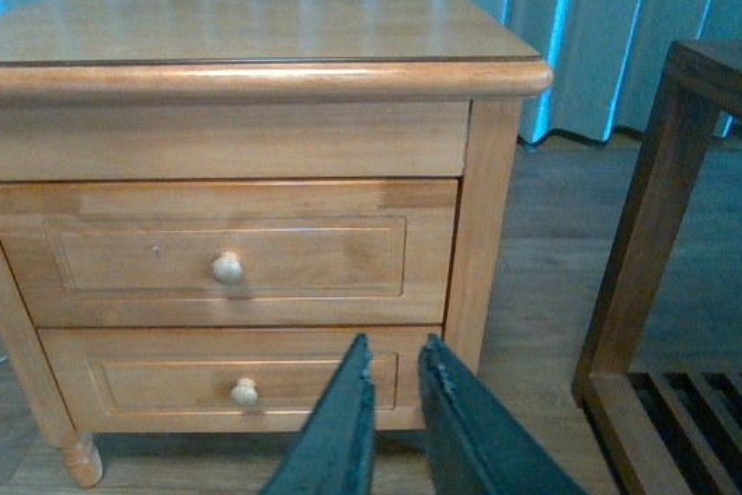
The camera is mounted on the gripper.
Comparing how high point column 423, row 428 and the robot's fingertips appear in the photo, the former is lower.
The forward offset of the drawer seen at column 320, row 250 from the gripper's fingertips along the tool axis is 32 cm.
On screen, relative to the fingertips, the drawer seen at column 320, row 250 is higher.
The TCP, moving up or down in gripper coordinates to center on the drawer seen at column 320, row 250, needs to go 19 cm down.
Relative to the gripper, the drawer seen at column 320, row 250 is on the left.
